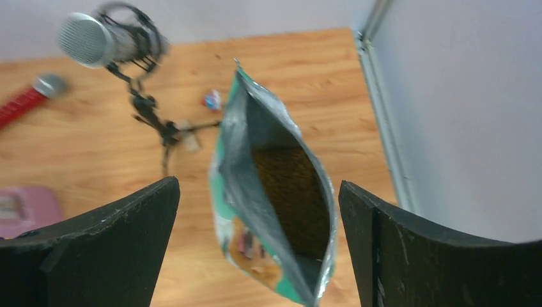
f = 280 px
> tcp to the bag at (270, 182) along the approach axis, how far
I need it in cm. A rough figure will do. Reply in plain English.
The approach-axis offset between the TCP and the bag at (270, 182) is 12 cm.
